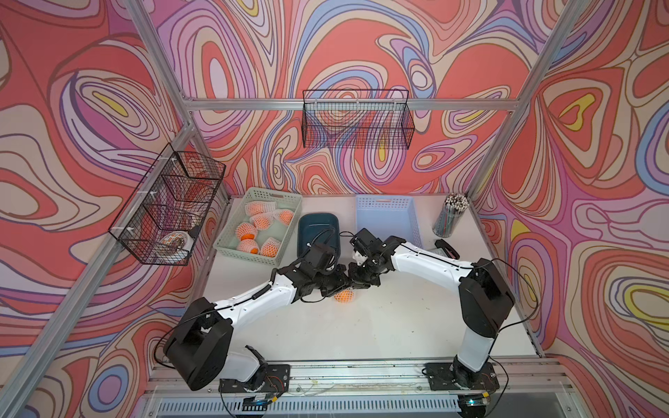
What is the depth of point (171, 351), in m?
0.440
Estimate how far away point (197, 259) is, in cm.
102.4
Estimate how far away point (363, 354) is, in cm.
79.0
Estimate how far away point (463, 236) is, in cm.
107.5
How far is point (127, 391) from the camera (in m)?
0.671
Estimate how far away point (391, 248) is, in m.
0.638
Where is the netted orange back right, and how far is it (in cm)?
(284, 216), 107.1 cm
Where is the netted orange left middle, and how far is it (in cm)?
(245, 228), 101.0 cm
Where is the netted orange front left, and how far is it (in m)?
(249, 246), 0.956 m
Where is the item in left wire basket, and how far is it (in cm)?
(180, 239), 72.2 cm
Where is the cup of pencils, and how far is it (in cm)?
(455, 204), 94.0 cm
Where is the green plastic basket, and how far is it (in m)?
(226, 240), 1.025 m
